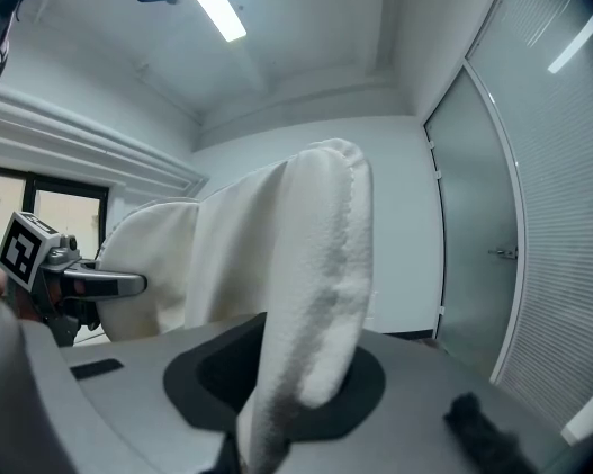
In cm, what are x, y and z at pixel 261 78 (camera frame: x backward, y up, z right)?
(-182.2, 225.3, -43.2)

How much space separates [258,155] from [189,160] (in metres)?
1.29

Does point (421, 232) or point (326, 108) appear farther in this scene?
point (326, 108)

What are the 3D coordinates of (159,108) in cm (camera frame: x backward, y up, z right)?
(-160.8, 187.6, -194.5)

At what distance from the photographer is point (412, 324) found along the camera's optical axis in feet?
5.50

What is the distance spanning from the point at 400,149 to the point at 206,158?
8.751 ft

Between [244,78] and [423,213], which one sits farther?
[244,78]

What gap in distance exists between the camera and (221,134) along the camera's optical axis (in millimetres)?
2355

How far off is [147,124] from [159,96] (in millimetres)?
532

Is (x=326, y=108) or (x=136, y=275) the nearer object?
(x=136, y=275)

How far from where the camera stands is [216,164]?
2.21m

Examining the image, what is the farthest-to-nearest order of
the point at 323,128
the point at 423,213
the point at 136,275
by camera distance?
the point at 323,128 > the point at 423,213 > the point at 136,275

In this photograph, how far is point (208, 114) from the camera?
2.39 meters

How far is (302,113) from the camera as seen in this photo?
2120 millimetres

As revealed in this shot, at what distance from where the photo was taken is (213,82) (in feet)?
5.98

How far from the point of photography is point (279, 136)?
2005mm

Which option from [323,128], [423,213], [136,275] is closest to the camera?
[136,275]

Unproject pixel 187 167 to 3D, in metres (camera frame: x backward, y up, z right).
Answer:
(-1.815, 0.902, -1.391)

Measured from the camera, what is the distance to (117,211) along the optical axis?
1.36 m

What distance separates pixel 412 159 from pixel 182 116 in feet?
11.12

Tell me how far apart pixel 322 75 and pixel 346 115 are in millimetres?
829

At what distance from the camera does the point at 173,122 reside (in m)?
1.92

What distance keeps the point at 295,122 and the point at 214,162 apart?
133.8cm
